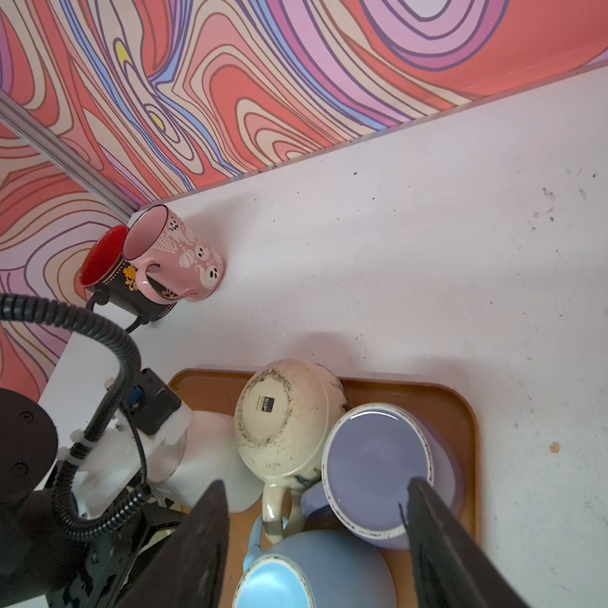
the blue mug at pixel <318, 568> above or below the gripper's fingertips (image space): below
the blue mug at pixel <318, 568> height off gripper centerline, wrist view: 14 cm down
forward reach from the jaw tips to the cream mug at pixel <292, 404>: 15 cm
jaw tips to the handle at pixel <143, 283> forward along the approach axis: 33 cm
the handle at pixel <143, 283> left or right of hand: left
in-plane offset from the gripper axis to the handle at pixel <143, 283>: 22 cm left; 8 cm down
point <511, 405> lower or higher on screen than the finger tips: higher
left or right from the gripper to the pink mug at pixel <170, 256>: left
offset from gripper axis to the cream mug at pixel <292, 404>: 2 cm left; 10 cm down
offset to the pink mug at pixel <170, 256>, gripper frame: 19 cm left; 6 cm down; 37 cm forward
